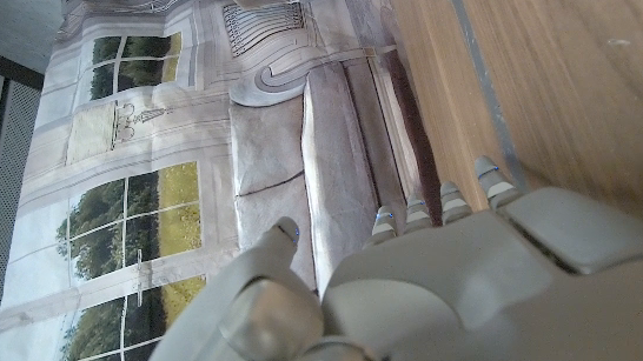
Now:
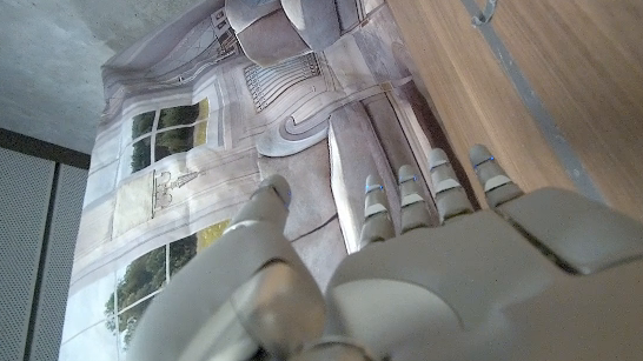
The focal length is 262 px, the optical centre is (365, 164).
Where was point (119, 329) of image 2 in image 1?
[71, 255]
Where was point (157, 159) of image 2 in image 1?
[120, 89]
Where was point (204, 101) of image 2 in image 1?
[177, 35]
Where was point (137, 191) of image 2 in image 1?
[96, 119]
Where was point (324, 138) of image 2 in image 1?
[300, 94]
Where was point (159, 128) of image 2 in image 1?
[124, 57]
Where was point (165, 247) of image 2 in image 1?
[124, 180]
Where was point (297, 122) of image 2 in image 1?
[274, 74]
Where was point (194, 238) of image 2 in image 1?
[156, 175]
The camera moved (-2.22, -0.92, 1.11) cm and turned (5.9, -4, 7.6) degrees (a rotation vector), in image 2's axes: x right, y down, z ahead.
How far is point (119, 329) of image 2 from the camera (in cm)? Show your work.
Match in image 1: (71, 255)
Lens distortion: small, but non-square pixels can throw off triangulation
Estimated depth: about 47.5 cm
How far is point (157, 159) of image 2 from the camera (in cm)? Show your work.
Match in image 1: (120, 89)
Lens distortion: small
With the camera's turn undone = (120, 89) rotated by (-5.9, 4, -7.6) degrees = (151, 150)
Parallax in y = 150 - 159 = -9 px, too small to triangulate
Estimated depth: about 59.4 cm
